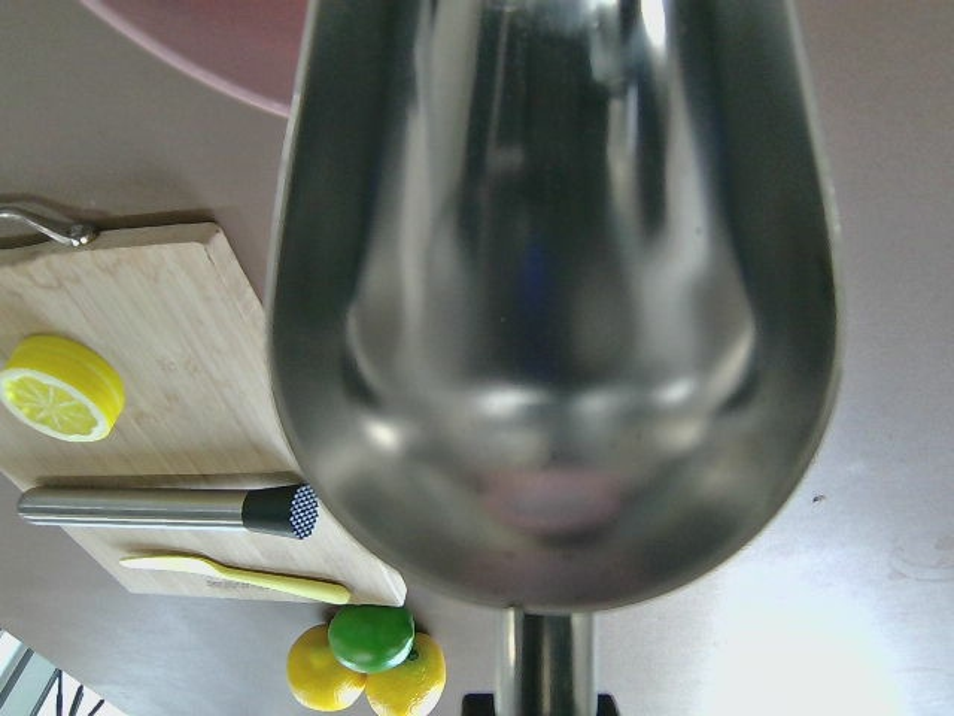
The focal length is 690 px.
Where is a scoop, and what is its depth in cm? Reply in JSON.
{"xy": [555, 312], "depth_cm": 14.3}
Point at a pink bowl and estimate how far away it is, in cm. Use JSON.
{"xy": [236, 45], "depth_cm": 16.1}
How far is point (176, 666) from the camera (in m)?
0.727
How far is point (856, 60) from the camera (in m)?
0.221
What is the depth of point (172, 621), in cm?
64.1
